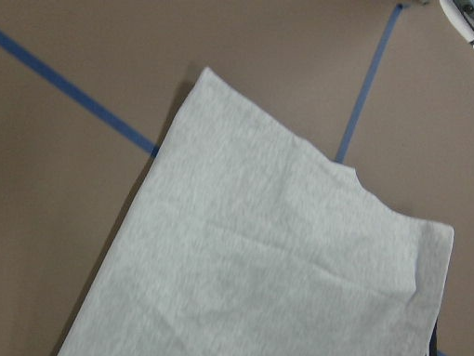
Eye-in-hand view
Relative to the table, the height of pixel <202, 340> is 0.0 cm.
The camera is 31.7 cm above the table.
